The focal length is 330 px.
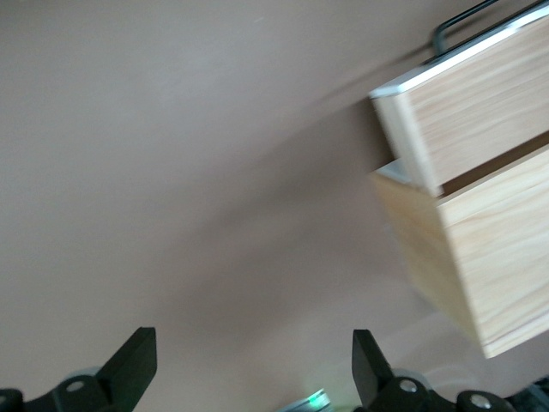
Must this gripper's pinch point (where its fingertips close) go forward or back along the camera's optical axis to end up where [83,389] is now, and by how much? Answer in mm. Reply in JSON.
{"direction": "back", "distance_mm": 63}

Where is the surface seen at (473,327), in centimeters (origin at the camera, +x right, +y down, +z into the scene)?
(26.5, 15.9, 44.6)

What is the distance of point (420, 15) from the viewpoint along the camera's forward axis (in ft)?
1.663

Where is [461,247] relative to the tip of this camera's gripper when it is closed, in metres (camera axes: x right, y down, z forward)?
(0.233, -0.017, 0.233)

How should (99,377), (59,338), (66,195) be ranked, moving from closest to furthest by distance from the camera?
(99,377), (66,195), (59,338)

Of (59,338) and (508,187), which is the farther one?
(59,338)

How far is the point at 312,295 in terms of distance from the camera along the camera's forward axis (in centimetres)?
62.8

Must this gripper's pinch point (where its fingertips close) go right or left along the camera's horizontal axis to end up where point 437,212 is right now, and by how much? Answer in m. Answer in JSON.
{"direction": "right", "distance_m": 0.202}

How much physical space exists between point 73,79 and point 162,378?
541 millimetres

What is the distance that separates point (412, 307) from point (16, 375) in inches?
29.47

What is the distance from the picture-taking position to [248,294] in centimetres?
60.8

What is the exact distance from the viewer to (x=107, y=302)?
57.3 centimetres

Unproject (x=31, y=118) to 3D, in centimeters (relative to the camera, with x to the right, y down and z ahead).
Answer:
(-35.2, -13.0, 47.1)

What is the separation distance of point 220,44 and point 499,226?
44.1 cm

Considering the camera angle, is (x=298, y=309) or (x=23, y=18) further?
(x=298, y=309)

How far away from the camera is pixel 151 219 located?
0.541m

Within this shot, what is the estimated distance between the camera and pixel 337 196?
1.892ft

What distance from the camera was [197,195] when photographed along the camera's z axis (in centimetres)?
54.0

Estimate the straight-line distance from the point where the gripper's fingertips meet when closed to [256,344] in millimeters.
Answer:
518

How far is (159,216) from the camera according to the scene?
0.542 meters

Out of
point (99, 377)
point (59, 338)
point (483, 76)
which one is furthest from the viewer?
point (59, 338)

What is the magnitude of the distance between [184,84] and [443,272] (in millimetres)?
462

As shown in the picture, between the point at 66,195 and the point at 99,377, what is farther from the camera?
the point at 66,195

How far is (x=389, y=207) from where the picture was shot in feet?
1.863

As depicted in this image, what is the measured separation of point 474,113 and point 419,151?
0.260ft

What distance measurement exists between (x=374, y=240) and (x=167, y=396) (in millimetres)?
504

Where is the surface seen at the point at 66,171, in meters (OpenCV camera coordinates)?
(-0.319, -0.058, 0.499)
